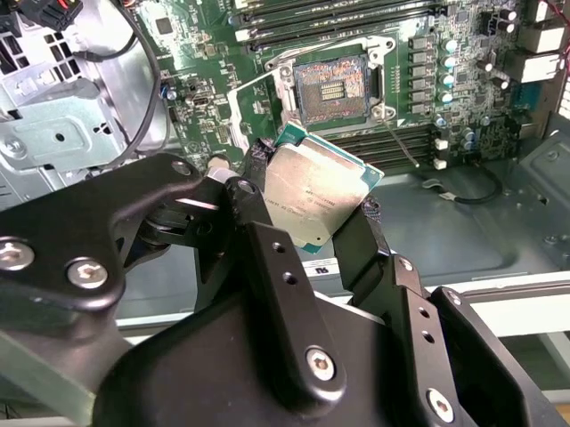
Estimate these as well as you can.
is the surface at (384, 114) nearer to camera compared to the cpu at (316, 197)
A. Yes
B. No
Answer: B. No
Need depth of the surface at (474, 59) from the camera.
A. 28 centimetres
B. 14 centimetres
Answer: A. 28 centimetres
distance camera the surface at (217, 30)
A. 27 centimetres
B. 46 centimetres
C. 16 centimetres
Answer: A. 27 centimetres
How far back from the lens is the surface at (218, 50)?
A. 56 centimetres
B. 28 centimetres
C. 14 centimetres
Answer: B. 28 centimetres
